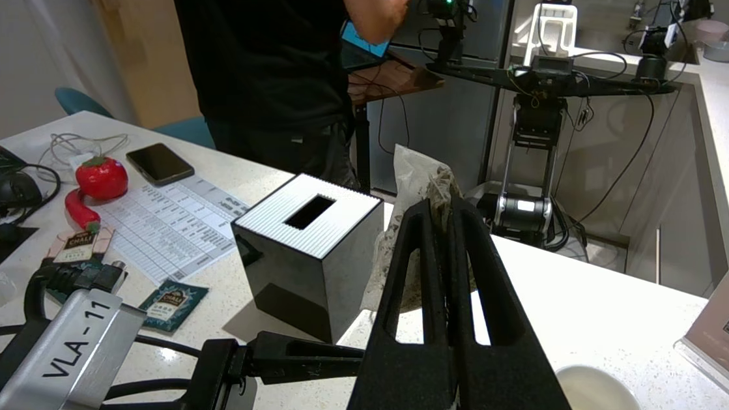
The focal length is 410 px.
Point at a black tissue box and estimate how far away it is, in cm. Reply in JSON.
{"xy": [307, 252], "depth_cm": 45.1}
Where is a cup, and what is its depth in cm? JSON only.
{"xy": [604, 408], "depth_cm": 39.7}
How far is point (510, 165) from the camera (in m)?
1.358
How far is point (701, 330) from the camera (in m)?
0.509
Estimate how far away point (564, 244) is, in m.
1.567
